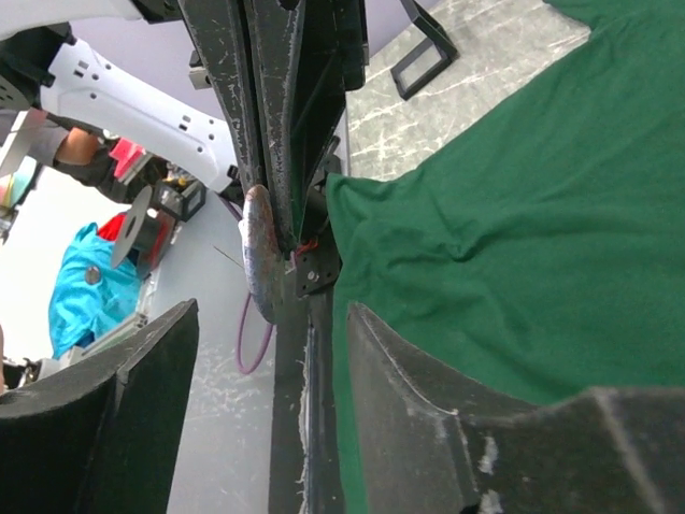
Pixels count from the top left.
how much further does the gripper need to advance to be level with the green cloth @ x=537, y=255
=> Looks like 5.9 inches.
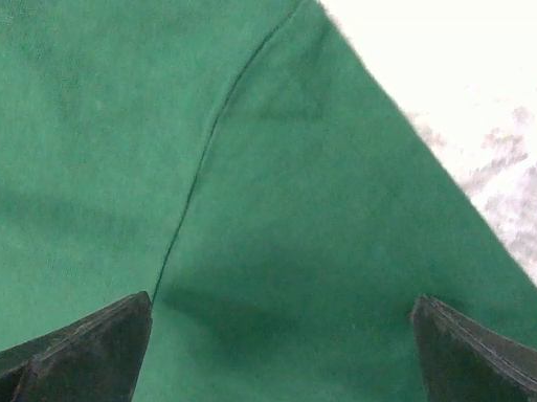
how much further does the gripper need to advance to be level with the green cloth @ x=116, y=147
=> Looks like 1.8 inches.
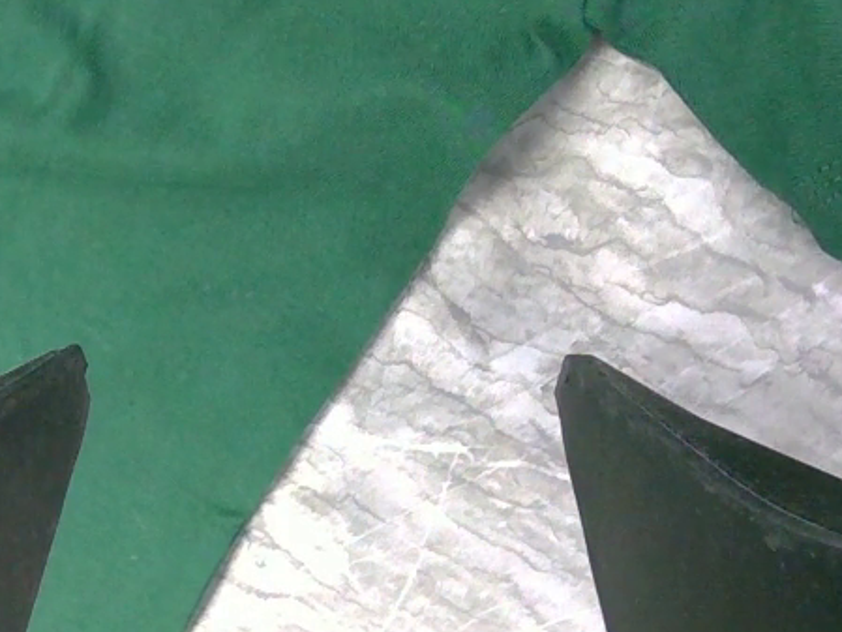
how much further does the gripper need to advance to be level with the green cloth @ x=10, y=90
=> Looks like 3.8 inches.
